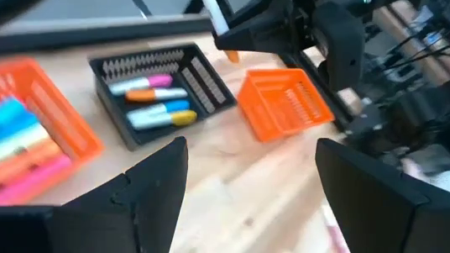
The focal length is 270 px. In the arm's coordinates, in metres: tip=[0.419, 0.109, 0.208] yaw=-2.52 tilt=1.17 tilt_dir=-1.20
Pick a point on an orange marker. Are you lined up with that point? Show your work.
Orange marker: pixel (2, 174)
Spot straight below the gripper: below the image
Gap right in the image ≈ -0.117 m
Gap up in the image ≈ 0.048 m
Image right, in the arm's axes = (cos(yaw), sin(yaw)) = (cos(-2.52), sin(-2.52)) = (-0.813, -0.582)
Image up, in the arm's axes = (-sin(yaw), cos(yaw)) = (0.582, -0.813)
Move = gap right × image right + gap up × image up = -0.117 × (-0.813, -0.582) + 0.048 × (0.582, -0.813) = (0.123, 0.029) m
New position = tip + move = (0.419, 0.109) + (0.123, 0.029) = (0.542, 0.138) m
Distance to move = √(0.123² + 0.029²) = 0.126 m
Lined up (within 0.02 m)? 0.126 ≥ 0.02, so no
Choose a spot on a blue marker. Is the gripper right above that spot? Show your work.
Blue marker: pixel (175, 106)
Spot straight below the gripper: below the image
Gap right in the image ≈ 0.013 m
Gap up in the image ≈ 0.185 m
Image right, in the arm's axes = (cos(yaw), sin(yaw)) = (cos(-2.52), sin(-2.52)) = (-0.813, -0.582)
Image up, in the arm's axes = (-sin(yaw), cos(yaw)) = (0.582, -0.813)
Move = gap right × image right + gap up × image up = 0.013 × (-0.813, -0.582) + 0.185 × (0.582, -0.813) = (0.097, -0.158) m
New position = tip + move = (0.419, 0.109) + (0.097, -0.158) = (0.516, -0.049) m
Distance to move = √(0.097² + (-0.158)²) = 0.185 m
Lined up (within 0.02 m)? 0.185 ≥ 0.02, so no
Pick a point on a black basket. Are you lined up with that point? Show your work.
Black basket: pixel (180, 60)
Spot straight below the gripper: below the image
Gap right in the image ≈ 0.004 m
Gap up in the image ≈ 0.255 m
Image right, in the arm's axes = (cos(yaw), sin(yaw)) = (cos(-2.52), sin(-2.52)) = (-0.813, -0.582)
Image up, in the arm's axes = (-sin(yaw), cos(yaw)) = (0.582, -0.813)
Move = gap right × image right + gap up × image up = 0.004 × (-0.813, -0.582) + 0.255 × (0.582, -0.813) = (0.145, -0.210) m
New position = tip + move = (0.419, 0.109) + (0.145, -0.210) = (0.564, -0.101) m
Distance to move = √(0.145² + (-0.210)²) = 0.255 m
Lined up (within 0.02 m)? 0.255 ≥ 0.02, so no
